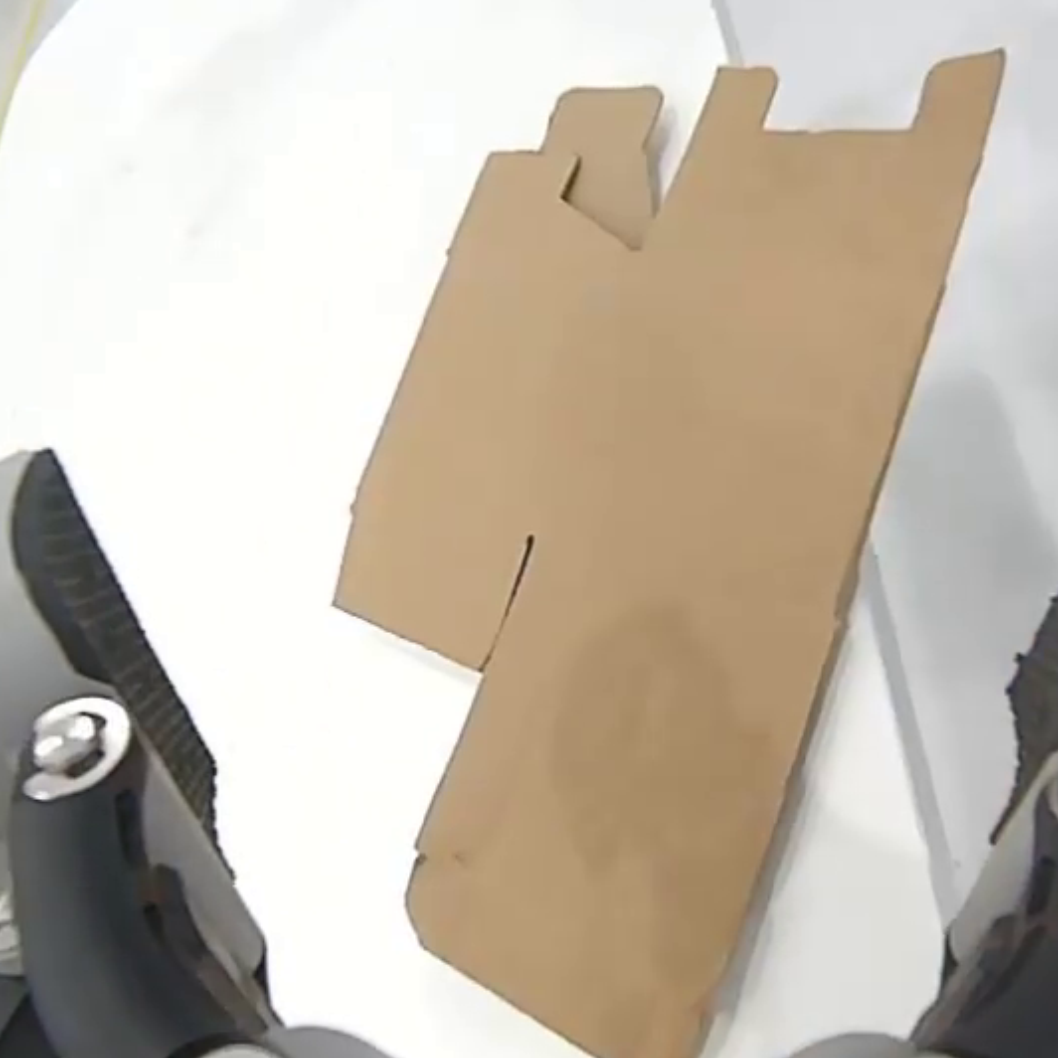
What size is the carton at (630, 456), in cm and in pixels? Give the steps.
Actual size: about 23.9 cm
Opposite edges: (477, 985), (744, 68)
Size in pixels = sqrt((744 - 477)^2 + (985 - 68)^2) = 955 px
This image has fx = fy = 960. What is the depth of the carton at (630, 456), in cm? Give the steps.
Distance = focal length * actual size / size in pixels = 960 * 23.9 / 955 = 24.0 cm
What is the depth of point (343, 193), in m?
0.391
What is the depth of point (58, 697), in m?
0.091
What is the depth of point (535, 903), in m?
0.213
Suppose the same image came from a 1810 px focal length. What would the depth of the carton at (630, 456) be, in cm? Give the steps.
Distance = focal length * actual size / size in pixels = 1810 * 23.9 / 955 = 45.3 cm
